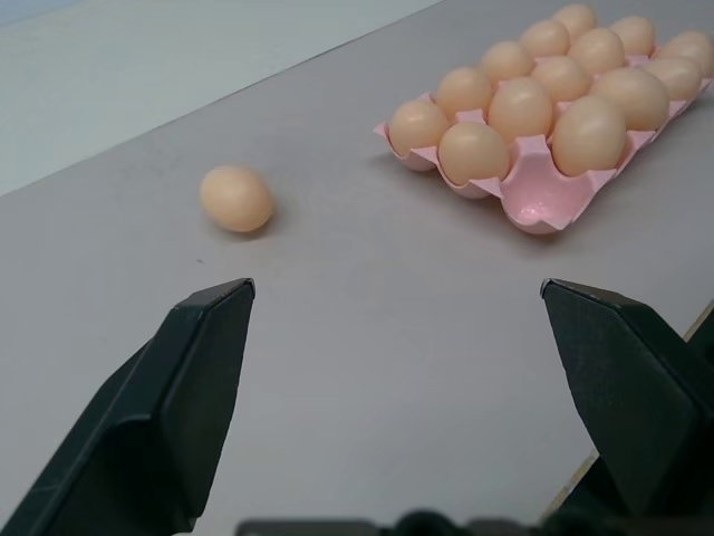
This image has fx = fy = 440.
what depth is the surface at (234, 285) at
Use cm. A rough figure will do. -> I'd say 9 cm.
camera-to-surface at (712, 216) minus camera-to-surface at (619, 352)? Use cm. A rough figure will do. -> by 18 cm
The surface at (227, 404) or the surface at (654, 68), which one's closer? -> Going with the surface at (227, 404).
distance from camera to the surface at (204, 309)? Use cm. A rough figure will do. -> Looks like 7 cm.
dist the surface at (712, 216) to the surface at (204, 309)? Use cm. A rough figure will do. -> I get 30 cm.
